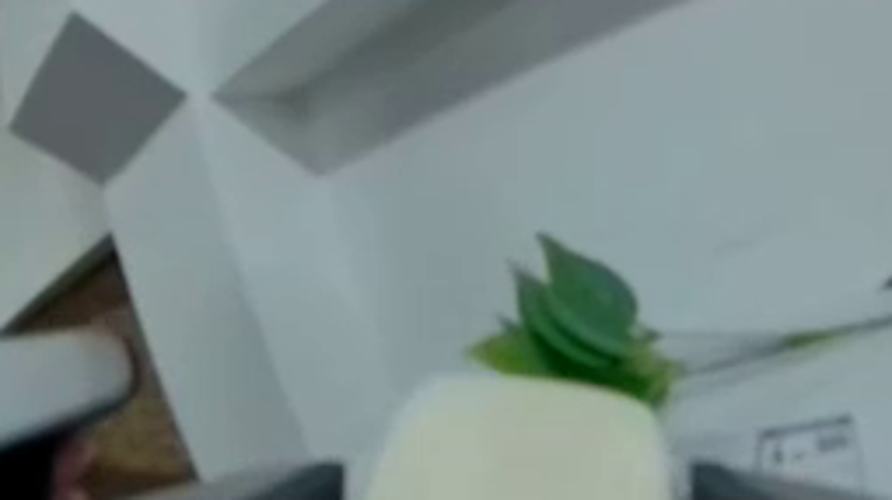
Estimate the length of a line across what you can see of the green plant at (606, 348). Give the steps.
Real size ≈ 9.6 cm
Endpoints: (516, 301), (671, 382)
Size in pixels = √((671 − 516)² + (382 − 301)²) = 175 px
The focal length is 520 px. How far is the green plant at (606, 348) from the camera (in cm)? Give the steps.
Distance = focal length × real size / size in pixels = 520 × 9.6 / 175 = 28.5 cm
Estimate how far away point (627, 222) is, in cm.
62.7
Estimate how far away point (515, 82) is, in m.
0.67
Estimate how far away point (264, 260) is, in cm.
71.8
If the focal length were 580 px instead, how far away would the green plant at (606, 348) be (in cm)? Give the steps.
Distance = focal length × real size / size in pixels = 580 × 9.6 / 175 = 31.8 cm
